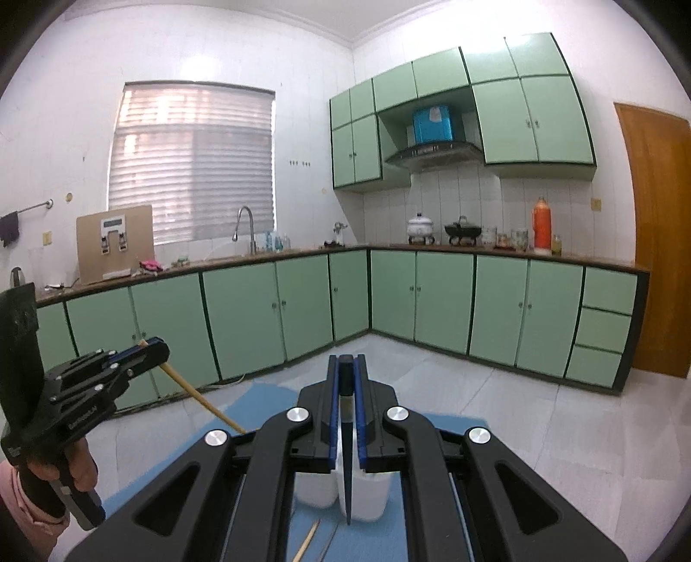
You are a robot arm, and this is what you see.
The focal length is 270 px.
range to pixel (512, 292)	140.1 centimeters
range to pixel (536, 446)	83.2 centimeters
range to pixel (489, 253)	147.1 centimeters
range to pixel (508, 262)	139.0 centimeters
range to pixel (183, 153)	154.3 centimeters
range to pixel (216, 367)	147.6 centimeters
